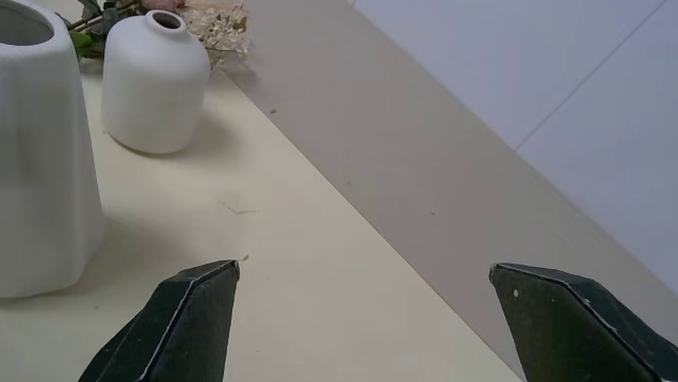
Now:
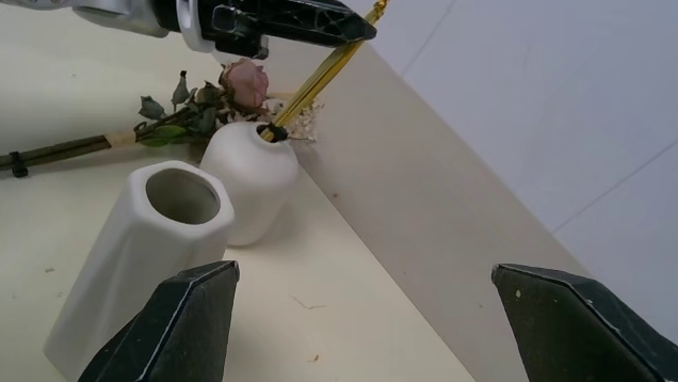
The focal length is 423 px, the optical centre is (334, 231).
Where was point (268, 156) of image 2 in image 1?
[169, 44]
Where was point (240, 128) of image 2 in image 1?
[138, 19]
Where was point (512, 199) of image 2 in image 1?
[471, 116]
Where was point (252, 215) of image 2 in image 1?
[164, 115]
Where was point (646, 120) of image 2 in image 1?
[596, 8]
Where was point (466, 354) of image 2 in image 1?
[417, 257]
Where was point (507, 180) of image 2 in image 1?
[464, 96]
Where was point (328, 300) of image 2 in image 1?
[263, 207]
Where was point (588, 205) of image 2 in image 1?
[546, 110]
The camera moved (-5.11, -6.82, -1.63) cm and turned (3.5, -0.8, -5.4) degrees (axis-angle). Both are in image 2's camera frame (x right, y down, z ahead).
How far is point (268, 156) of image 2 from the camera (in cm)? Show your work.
Match in image 1: (169, 44)
Lens distortion: small
With the camera's turn undone = (169, 44) rotated by (-3.5, 0.8, 5.4) degrees = (196, 61)
Shift in y = 61 - 156 = -95 px
Pixels from centre = 61 - 231 = -170 px
Depth = (focal length × move down - pixels from centre × move ahead) / shift = (423 × (-6.82) - (-170) × (-1.63)) / (-95) = (-2884.86 - 277.1) / (-95) = -3161.96 / (-95) = 33.3 cm
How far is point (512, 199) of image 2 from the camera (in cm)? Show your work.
Match in image 1: (471, 116)
Lens distortion: small
With the camera's turn undone = (471, 116) rotated by (-3.5, 0.8, 5.4) degrees = (485, 156)
Shift in y = 156 - 199 = -43 px
Pixels from centre = 156 - 231 = -75 px
Depth = (focal length × move down - pixels from centre × move ahead) / shift = (423 × (-6.82) - (-75) × (-1.63)) / (-43) = (-2884.86 - 122.25) / (-43) = -3007.11 / (-43) = 69.9 cm
